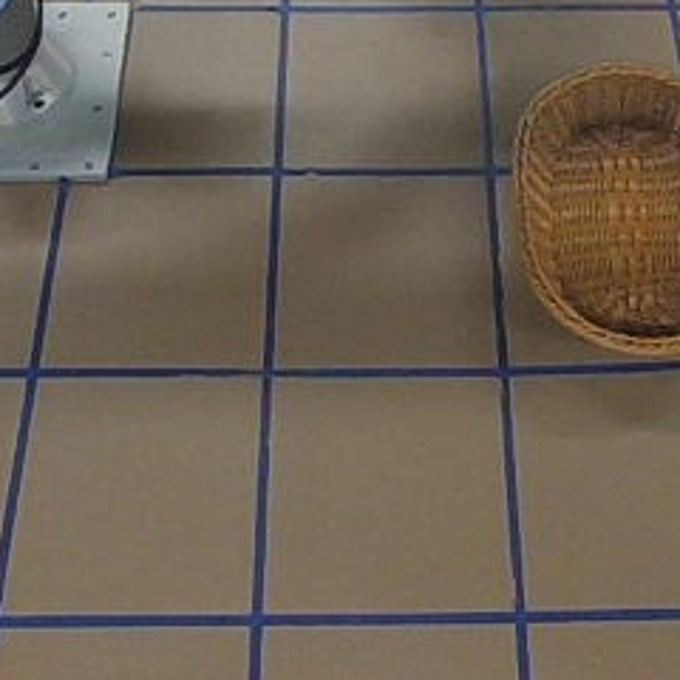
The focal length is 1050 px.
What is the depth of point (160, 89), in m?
1.24
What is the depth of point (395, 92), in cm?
123.1
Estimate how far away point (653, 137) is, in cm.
118.2
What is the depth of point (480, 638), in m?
0.94
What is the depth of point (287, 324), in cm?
108.9
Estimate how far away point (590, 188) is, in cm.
114.7
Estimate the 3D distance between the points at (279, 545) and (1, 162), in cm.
53.4
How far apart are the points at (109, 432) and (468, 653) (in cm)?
40.2
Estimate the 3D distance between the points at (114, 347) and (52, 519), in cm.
18.1
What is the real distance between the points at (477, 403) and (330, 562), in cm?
21.0
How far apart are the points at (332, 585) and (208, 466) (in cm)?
16.6
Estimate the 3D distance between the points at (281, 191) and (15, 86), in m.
0.31
